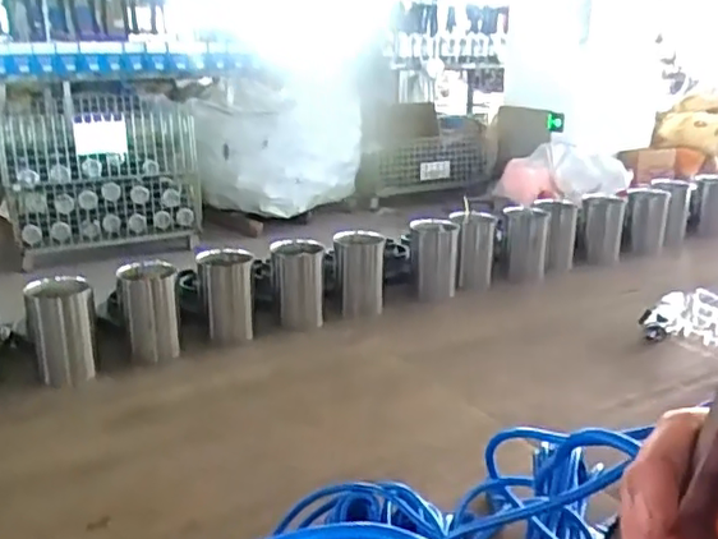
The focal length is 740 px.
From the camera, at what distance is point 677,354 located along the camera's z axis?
3.823ft

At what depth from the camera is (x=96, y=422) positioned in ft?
3.166

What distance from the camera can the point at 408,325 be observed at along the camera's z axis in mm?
1248

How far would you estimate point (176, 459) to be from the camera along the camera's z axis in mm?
863

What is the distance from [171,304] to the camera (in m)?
1.135

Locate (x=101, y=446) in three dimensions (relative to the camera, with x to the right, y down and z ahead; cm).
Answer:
(-31.3, 21.5, 90.4)

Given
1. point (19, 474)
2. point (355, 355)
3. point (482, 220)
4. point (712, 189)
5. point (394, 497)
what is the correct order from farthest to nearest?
1. point (712, 189)
2. point (482, 220)
3. point (355, 355)
4. point (19, 474)
5. point (394, 497)

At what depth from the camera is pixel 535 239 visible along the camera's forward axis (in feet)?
5.194

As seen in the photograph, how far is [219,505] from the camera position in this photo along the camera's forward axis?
2.622 ft

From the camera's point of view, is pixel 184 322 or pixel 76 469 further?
pixel 184 322

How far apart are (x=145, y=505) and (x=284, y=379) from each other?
0.967ft

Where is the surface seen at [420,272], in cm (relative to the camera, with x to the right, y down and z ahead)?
(11.8, 0.6, 141.7)

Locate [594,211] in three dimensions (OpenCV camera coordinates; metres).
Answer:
(0.529, -0.130, 1.669)

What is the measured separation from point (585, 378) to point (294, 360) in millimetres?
430

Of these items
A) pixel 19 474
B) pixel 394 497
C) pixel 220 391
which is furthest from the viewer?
pixel 220 391

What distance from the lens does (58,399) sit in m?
1.034

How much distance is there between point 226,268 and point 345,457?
413mm

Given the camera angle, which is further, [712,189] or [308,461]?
[712,189]

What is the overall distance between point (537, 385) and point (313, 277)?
418mm

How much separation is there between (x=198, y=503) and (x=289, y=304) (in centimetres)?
51.4

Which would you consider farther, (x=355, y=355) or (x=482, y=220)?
(x=482, y=220)

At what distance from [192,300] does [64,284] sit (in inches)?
10.13

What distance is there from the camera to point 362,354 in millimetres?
1138
